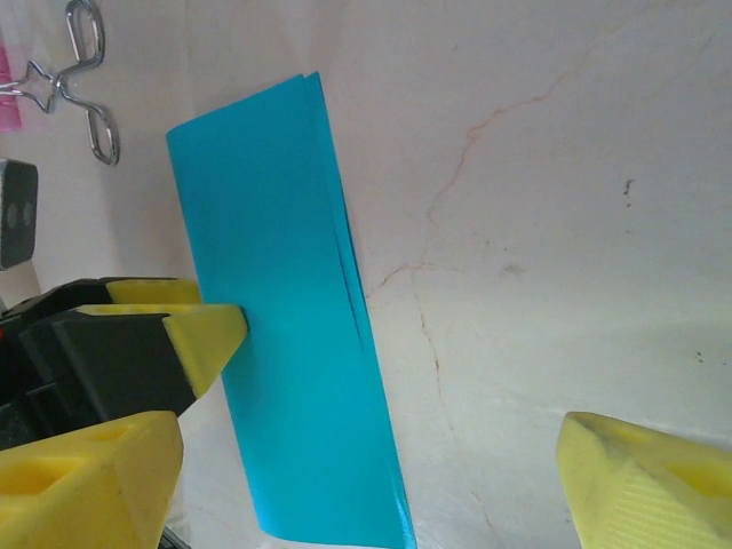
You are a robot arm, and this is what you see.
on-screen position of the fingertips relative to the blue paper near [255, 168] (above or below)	below
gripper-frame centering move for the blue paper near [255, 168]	49 mm left, 26 mm up
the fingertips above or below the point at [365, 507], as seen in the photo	above
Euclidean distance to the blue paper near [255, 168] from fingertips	134 mm
